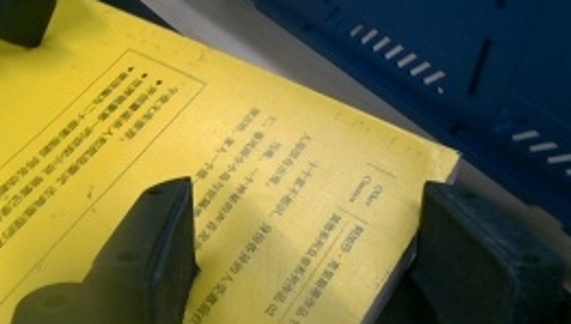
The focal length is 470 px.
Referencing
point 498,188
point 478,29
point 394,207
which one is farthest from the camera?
point 498,188

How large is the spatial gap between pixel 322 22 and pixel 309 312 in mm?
146

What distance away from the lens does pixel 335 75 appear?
0.206 m

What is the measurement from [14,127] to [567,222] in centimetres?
17.8

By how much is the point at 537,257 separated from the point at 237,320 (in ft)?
0.175

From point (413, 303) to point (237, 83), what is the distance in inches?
3.23

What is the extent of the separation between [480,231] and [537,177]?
9.6cm

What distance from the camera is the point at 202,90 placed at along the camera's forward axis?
14.2cm

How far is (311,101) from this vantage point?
135mm

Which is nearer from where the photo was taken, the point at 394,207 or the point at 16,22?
the point at 394,207

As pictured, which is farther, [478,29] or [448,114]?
[448,114]

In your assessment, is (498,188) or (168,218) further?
(498,188)

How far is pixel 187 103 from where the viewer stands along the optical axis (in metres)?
0.138

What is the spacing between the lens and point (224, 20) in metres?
0.234

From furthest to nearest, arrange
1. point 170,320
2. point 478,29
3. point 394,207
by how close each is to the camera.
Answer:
point 478,29 > point 394,207 > point 170,320

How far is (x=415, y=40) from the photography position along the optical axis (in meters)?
0.168

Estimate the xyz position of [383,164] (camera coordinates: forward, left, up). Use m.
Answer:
(0.116, -0.023, -0.001)

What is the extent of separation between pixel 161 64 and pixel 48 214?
64 mm

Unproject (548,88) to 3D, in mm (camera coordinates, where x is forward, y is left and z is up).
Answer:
(137, -74, 21)

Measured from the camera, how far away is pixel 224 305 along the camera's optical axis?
92mm

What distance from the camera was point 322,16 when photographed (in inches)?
8.01

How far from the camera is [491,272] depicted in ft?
0.247

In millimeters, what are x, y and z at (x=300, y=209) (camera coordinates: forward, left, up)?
(107, -3, -11)
